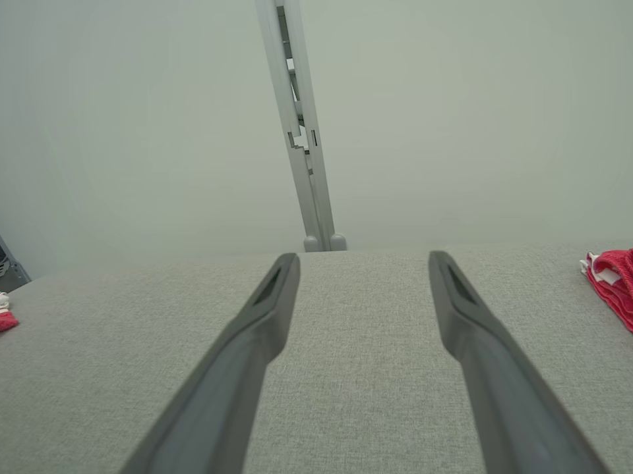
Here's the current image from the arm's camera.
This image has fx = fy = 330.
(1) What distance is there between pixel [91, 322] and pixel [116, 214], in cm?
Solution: 60.5 cm
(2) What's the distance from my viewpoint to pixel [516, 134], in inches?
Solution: 25.1 in
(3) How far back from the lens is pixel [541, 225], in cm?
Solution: 70.6 cm
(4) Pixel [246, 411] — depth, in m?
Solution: 0.072 m
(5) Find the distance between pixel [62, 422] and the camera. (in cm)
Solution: 28.6 cm
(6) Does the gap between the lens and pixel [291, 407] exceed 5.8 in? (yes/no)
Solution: yes
